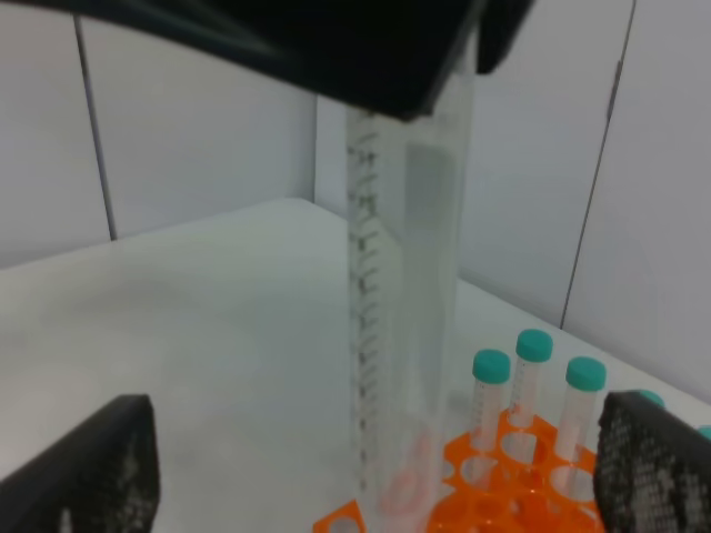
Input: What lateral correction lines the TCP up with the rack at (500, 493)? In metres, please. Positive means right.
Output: 0.080
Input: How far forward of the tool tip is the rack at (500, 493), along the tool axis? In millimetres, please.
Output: 209
